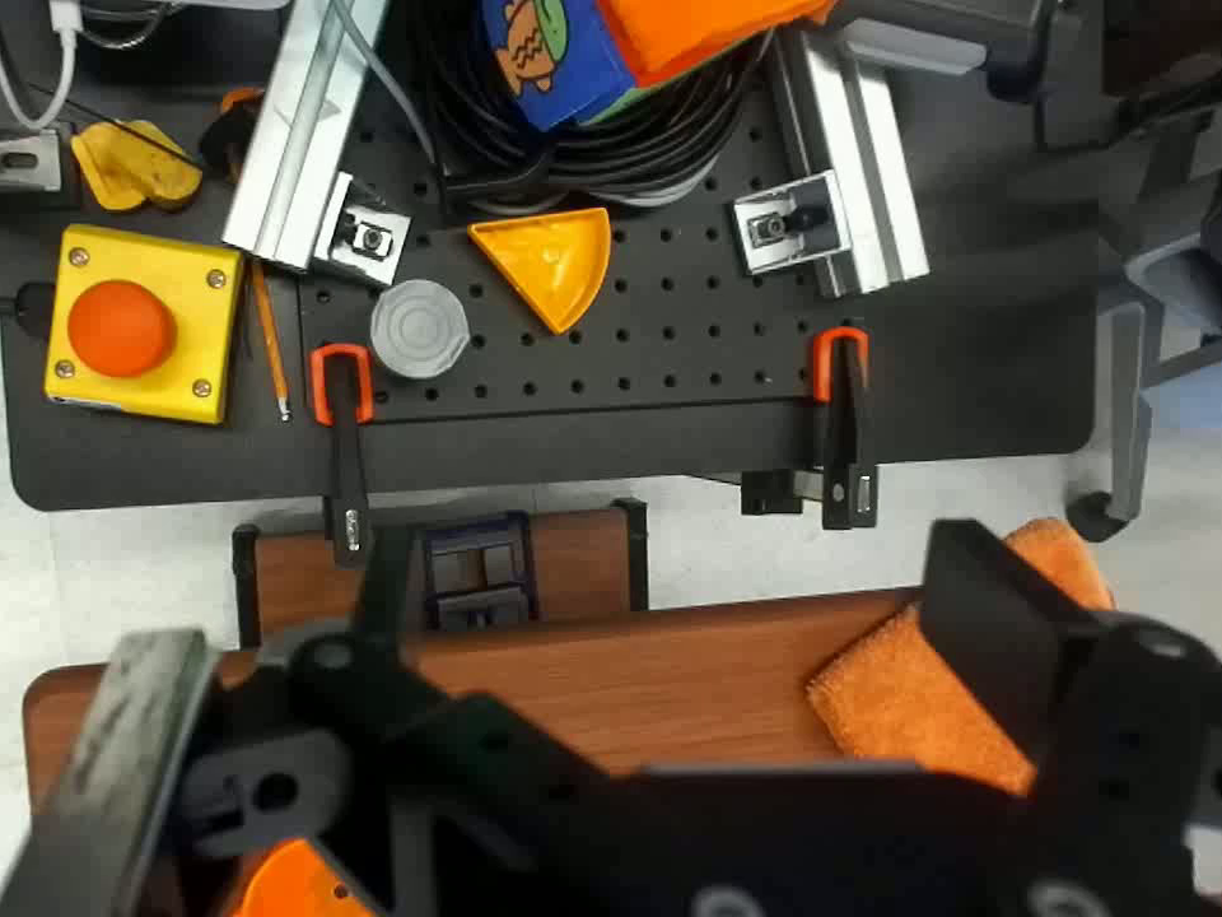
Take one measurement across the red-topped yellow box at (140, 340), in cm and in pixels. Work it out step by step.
Physical size ≈ 7.5 cm
Edge pixels: (130, 413), (155, 238)
Size in the image = √((155 - 130)² + (413 - 238)²) = 177 px
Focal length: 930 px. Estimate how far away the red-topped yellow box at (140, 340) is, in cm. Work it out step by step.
Depth = focal length × physical size / size in the image = 930 × 7.5 / 177 = 39.4 cm
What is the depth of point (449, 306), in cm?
40.4
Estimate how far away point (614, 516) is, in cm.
122.9
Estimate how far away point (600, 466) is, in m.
0.504
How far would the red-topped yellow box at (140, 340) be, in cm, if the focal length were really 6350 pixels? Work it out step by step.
Depth = focal length × physical size / size in the image = 6350 × 7.5 / 177 = 269.1 cm
